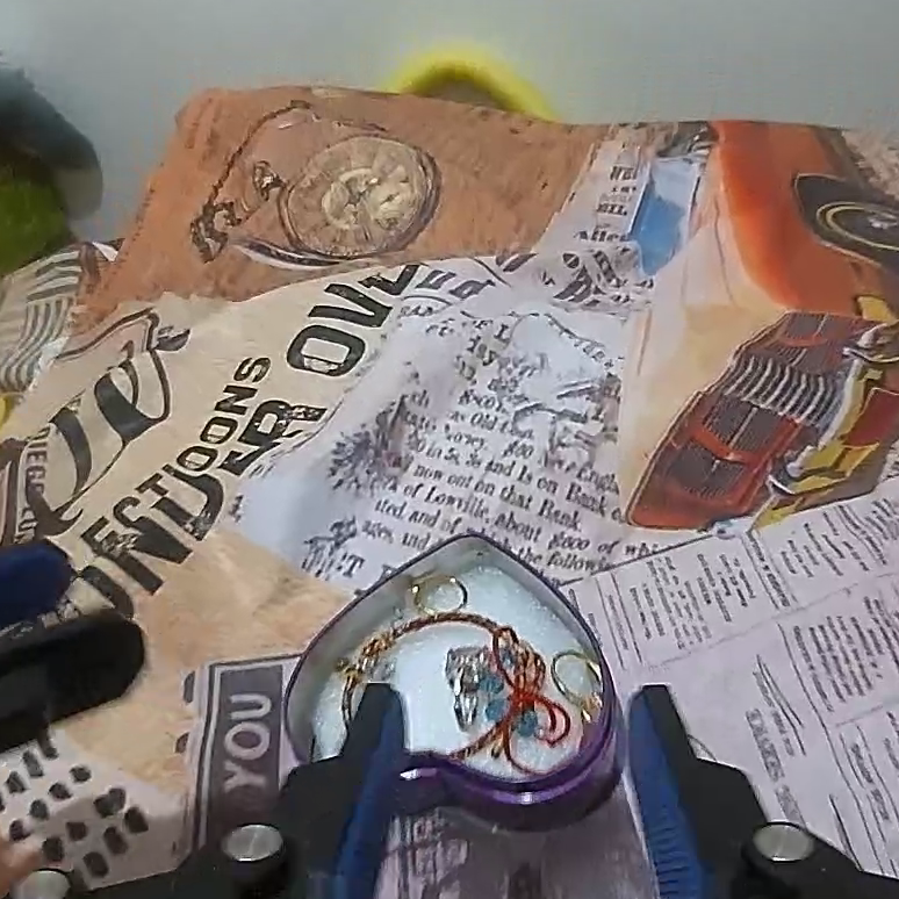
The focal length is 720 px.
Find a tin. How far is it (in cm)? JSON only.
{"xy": [530, 803], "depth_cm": 18.6}
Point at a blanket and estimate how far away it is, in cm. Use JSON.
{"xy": [821, 645], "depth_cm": 22.8}
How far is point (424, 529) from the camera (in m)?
0.28
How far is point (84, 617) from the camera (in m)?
0.11
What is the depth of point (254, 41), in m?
1.11
